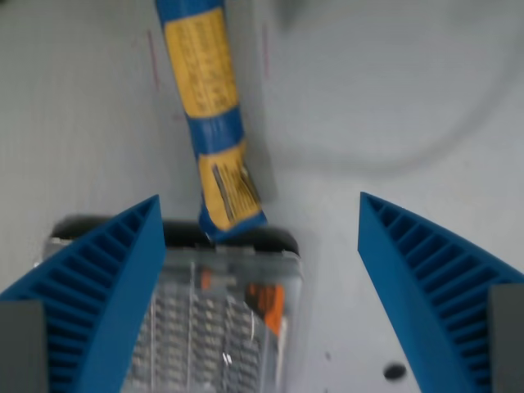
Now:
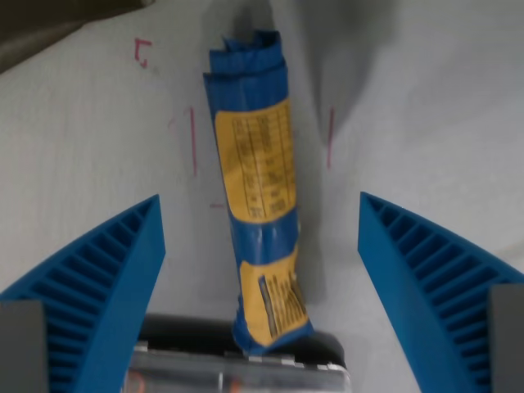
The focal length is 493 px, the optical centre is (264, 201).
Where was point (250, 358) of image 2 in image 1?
[218, 249]
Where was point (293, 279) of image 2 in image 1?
[243, 172]
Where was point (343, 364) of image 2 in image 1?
[296, 253]
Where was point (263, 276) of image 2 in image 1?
[215, 164]
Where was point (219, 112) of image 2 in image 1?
[166, 23]
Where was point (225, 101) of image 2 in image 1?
[169, 11]
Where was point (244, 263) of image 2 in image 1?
[200, 155]
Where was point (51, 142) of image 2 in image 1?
[37, 67]
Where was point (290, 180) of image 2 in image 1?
[229, 81]
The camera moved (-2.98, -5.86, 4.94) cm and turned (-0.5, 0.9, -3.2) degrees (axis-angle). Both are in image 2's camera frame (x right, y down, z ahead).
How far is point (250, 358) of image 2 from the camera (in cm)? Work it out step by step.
In image 1: (218, 249)
Lens distortion: small
With the camera's turn undone = (218, 249) rotated by (0.5, -0.9, 3.2) degrees = (208, 242)
Parallax in y = 242 - 358 = -116 px
Pixels from centre = 242 - 201 = 41 px
Depth = (focal length · move down - pixels from centre · move ahead) / parallax = (493 · (-5.86) - 41 · 4.94) / (-116) = (-2888.98 - 202.54) / (-116) = -3091.52 / (-116) = 26.7 cm
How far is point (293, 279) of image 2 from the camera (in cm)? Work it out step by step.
In image 1: (243, 172)
Lens distortion: small
With the camera's turn undone = (243, 172) rotated by (0.5, -0.9, 3.2) degrees = (237, 166)
Parallax in y = 166 - 279 = -113 px
Pixels from centre = 166 - 201 = -35 px
Depth = (focal length · move down - pixels from centre · move ahead) / parallax = (493 · (-5.86) - (-35) · 4.94) / (-113) = (-2888.98 - (-172.9)) / (-113) = -2716.08 / (-113) = 24.0 cm
